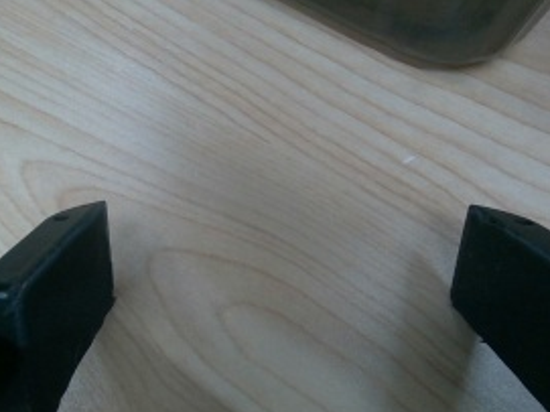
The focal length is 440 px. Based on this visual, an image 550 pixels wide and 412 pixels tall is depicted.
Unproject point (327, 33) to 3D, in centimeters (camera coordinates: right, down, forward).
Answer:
(1.7, -5.6, 14.4)

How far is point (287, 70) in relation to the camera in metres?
0.14

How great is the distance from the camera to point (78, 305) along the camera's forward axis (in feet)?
0.23

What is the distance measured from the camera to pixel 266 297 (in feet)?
0.33

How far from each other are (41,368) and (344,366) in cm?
6.0

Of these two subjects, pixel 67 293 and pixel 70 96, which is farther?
pixel 70 96

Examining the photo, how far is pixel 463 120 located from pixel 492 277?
0.201 ft

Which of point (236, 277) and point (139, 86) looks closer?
point (236, 277)

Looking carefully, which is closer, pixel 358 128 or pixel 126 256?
pixel 126 256

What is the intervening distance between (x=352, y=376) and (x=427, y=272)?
3.1 cm

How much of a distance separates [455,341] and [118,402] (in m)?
0.07

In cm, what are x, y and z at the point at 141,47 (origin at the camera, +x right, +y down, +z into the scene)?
(-4.2, -5.0, 13.6)

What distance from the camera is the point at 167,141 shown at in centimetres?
12.0

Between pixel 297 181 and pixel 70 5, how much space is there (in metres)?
0.10

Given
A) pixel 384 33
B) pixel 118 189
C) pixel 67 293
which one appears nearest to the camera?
pixel 67 293

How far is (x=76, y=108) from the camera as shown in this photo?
12.3 centimetres

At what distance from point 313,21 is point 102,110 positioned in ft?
0.24

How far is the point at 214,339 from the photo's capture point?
0.314ft

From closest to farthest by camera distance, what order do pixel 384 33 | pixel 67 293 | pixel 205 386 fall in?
pixel 67 293 < pixel 205 386 < pixel 384 33

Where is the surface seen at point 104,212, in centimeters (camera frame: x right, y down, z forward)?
(-3.4, 0.1, 8.4)

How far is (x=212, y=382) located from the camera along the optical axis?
9.2 cm

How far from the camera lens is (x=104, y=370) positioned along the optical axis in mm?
91

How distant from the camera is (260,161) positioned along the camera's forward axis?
119mm
